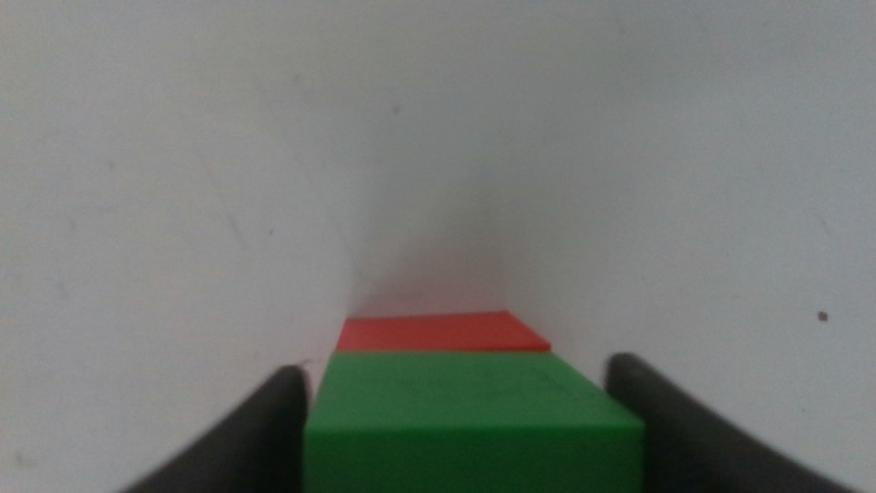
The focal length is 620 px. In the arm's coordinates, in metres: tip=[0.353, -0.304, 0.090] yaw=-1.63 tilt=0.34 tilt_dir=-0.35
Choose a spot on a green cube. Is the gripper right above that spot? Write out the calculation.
Green cube: pixel (466, 419)
Going straight down, the gripper lands at: (464, 398)
Error right in the picture: about -0.002 m
Error up in the picture: about 0.004 m
Picture right, in the arm's axes = (cos(yaw), sin(yaw)) = (cos(-1.63), sin(-1.63)) = (-0.059, -0.998)
Picture up, in the arm's axes = (-sin(yaw), cos(yaw)) = (0.998, -0.059)
Move = error right * picture right + error up * picture up = -0.002 * (-0.059, -0.998) + 0.004 * (0.998, -0.059) = (0.004, 0.002) m
Target = tip + move = (0.353, -0.304) + (0.004, 0.002) = (0.357, -0.302) m
Length of the move = sqrt(0.004^2 + 0.002^2) = 0.004 m
Lined up (within 0.02 m)? 0.004 < 0.02, so yes
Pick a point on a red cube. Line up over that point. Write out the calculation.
Red cube: pixel (438, 333)
Going straight down, the gripper lands at: (464, 398)
Error right in the picture: about 0.000 m
Error up in the picture: about 0.004 m
Picture right, in the arm's axes = (cos(yaw), sin(yaw)) = (cos(-1.63), sin(-1.63)) = (-0.059, -0.998)
Picture up, in the arm's axes = (-sin(yaw), cos(yaw)) = (0.998, -0.059)
Move = error right * picture right + error up * picture up = 0.000 * (-0.059, -0.998) + 0.004 * (0.998, -0.059) = (0.004, 0.000) m
Target = tip + move = (0.353, -0.304) + (0.004, 0.000) = (0.357, -0.304) m
Length of the move = sqrt(0.004^2 + 0.000^2) = 0.004 m
Lined up to begin with (within 0.02 m)? 0.004 < 0.02, so yes
